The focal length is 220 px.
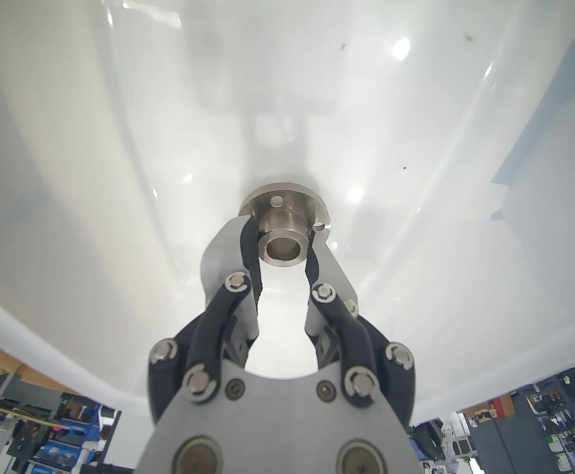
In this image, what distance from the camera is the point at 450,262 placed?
0.170 meters

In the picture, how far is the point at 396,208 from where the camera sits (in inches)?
5.43

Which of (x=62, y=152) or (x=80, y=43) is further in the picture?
(x=62, y=152)

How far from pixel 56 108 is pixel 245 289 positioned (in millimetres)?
142

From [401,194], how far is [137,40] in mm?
157

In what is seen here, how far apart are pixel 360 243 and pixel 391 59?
0.355 ft

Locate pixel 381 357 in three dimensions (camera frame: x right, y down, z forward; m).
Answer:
(0.035, 0.041, 0.073)

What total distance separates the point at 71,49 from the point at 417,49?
0.157m

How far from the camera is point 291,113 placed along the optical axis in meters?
0.105

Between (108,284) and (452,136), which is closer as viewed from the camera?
(452,136)

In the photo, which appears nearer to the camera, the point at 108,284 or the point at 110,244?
the point at 110,244

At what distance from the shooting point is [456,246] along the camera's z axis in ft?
0.518

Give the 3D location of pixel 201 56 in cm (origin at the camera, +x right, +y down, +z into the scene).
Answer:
(-3.5, -8.2, 9.1)

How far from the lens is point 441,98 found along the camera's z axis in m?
0.096

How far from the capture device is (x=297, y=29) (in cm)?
8.4

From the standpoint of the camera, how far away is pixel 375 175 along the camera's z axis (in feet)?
0.406

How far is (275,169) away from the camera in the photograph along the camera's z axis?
0.408 ft
